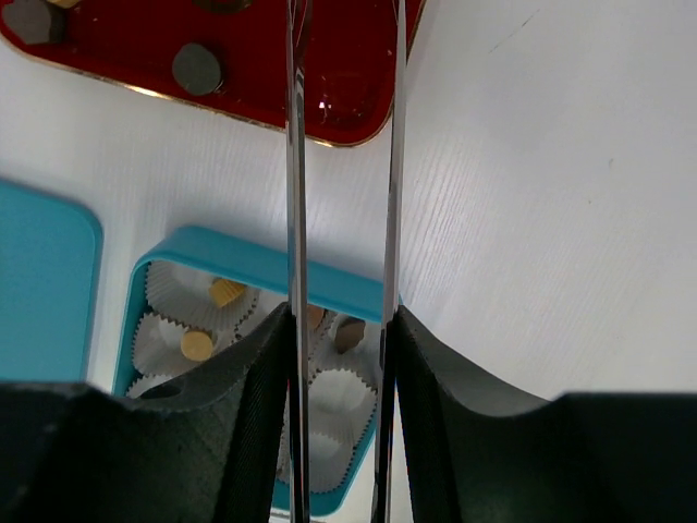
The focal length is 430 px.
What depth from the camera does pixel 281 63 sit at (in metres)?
0.265

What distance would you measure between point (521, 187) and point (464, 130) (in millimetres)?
58

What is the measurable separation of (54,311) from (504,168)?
35.2cm

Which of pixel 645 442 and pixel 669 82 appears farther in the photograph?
pixel 669 82

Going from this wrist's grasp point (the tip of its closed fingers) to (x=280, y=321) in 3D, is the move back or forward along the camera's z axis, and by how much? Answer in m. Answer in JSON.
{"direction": "back", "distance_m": 0.028}

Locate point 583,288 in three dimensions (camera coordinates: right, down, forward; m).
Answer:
(0.179, 0.021, 0.326)

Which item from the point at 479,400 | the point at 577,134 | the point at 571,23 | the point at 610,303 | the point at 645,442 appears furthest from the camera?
the point at 610,303

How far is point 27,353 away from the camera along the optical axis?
13.43 inches

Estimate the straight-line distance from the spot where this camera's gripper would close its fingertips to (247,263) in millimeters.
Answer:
144

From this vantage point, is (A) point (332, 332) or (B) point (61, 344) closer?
(A) point (332, 332)

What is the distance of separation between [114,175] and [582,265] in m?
0.343

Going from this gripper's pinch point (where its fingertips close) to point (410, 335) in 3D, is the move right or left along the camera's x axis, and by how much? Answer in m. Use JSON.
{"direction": "right", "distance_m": 0.018}

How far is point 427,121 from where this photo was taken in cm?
28.1

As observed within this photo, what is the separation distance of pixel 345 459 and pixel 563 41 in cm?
33.5

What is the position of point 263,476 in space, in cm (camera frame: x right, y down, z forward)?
(-1.8, 4.5, 8.8)

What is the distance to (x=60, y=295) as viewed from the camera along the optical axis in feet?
1.058

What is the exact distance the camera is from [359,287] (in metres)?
0.301

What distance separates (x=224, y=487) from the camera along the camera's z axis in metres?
0.066

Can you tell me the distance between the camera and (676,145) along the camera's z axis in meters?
0.288

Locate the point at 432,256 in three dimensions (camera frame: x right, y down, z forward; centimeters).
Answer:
(6.1, -0.3, 31.5)

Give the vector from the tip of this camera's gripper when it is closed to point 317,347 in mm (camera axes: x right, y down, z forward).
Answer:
(-21, 45, 165)

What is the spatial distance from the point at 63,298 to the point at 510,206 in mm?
340

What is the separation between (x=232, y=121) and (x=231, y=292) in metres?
0.117

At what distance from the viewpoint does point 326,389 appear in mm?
328

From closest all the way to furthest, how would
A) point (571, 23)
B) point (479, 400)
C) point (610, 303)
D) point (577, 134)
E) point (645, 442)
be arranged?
1. point (645, 442)
2. point (479, 400)
3. point (571, 23)
4. point (577, 134)
5. point (610, 303)

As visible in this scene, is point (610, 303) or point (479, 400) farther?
point (610, 303)

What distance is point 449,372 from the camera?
0.086m
